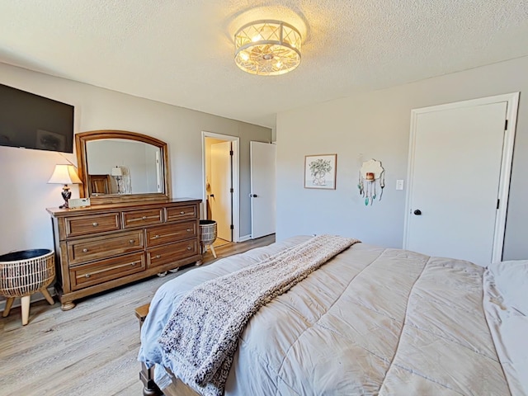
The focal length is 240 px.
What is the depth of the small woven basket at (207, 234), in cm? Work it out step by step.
Opposite edges: (208, 219), (208, 245)
Actual size ≈ 39.8 cm
Apparent size = 245 − 219 = 26 px
Depth = focal length × actual size ÷ apparent size = 240 × 39.8 ÷ 26 = 367.4 cm
